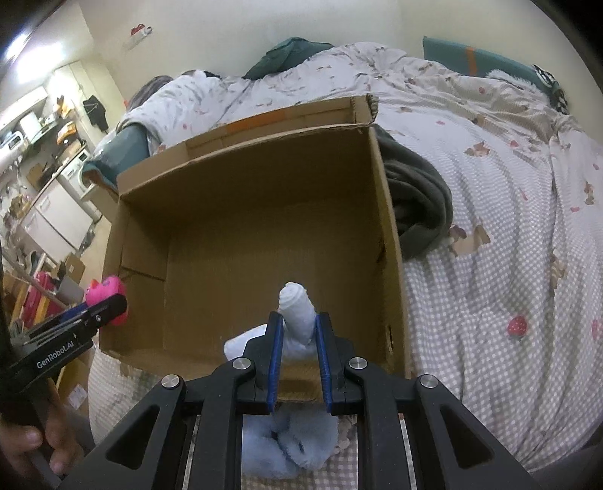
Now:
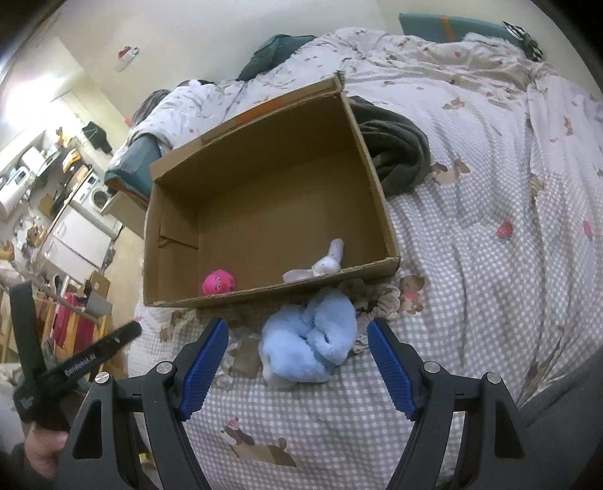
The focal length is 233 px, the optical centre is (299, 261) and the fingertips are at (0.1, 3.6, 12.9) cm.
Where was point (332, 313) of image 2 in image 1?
[311, 425]
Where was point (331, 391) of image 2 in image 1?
[300, 484]
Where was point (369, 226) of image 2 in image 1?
[368, 300]
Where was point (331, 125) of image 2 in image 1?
[346, 165]
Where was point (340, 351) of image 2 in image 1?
[315, 465]
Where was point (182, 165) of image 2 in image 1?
[154, 183]
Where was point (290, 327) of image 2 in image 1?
[260, 423]
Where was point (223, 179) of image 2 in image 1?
[202, 206]
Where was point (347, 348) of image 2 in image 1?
[324, 459]
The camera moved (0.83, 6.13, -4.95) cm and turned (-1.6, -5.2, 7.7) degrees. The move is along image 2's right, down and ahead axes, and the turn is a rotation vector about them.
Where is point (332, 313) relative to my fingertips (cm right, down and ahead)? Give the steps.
Same point in image 1: (311, 425)
Lens distortion: too large to triangulate
Depth ~ 17.6 cm
Right of the camera ~ 2.6 cm
Down from the camera ~ 4.1 cm
Offset = (right, down, depth) - fingertips = (2.6, 4.1, 17.6) - (0.1, 3.6, 12.9) = (2.5, 0.5, 4.7) cm
Is that point where the fingertips would close? no
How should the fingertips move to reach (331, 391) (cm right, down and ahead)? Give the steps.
Same point in image 1: (300, 484)
Lens distortion: too large to triangulate
Depth ~ 17.1 cm
Right of the camera ~ 2.6 cm
Down from the camera ~ 10.8 cm
Offset = (right, down, depth) - fingertips = (2.6, 10.8, 17.1) - (0.1, 3.6, 12.9) = (2.5, 7.2, 4.2) cm
Is that point where the fingertips would close? no
